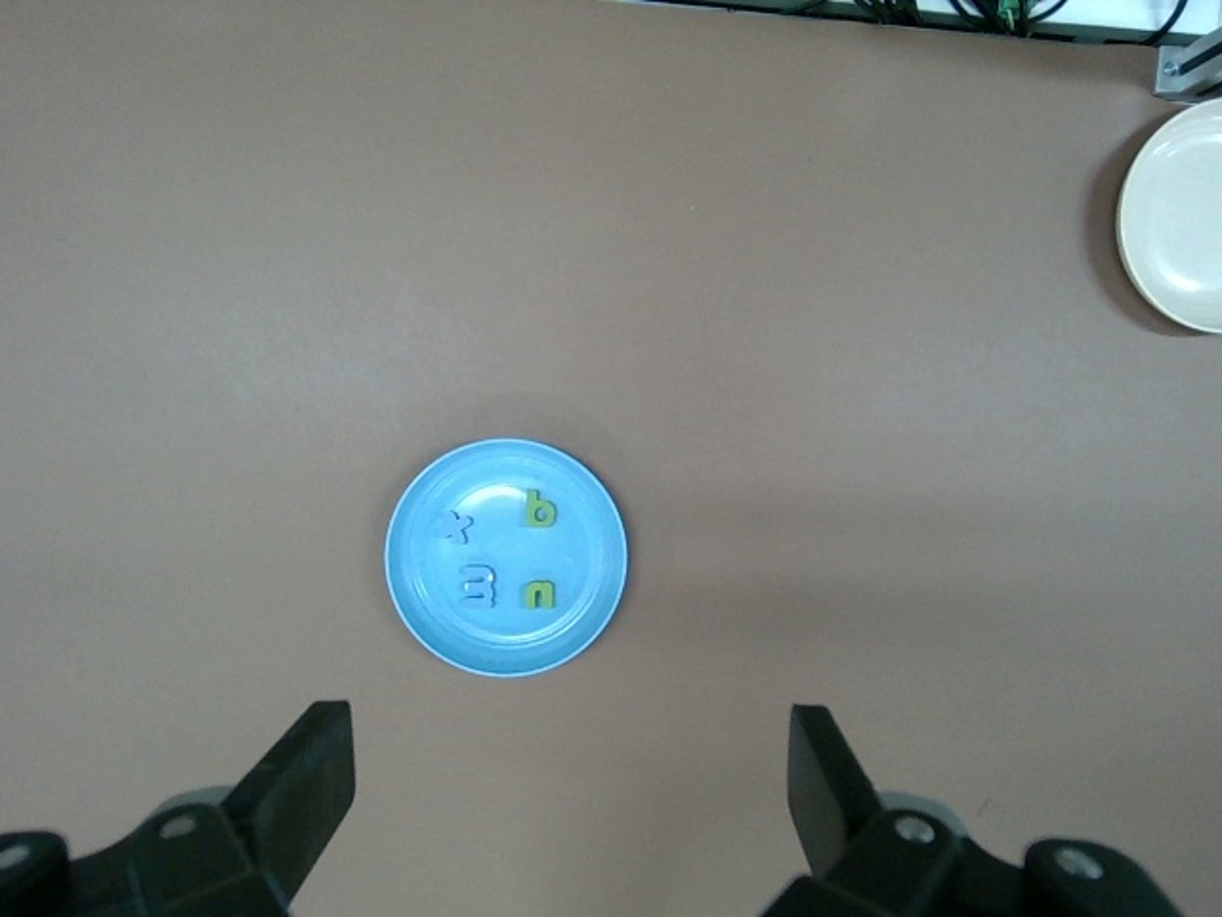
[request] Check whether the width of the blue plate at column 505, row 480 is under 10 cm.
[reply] No
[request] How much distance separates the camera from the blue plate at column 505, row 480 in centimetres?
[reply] Somewhere near 62.8 cm.
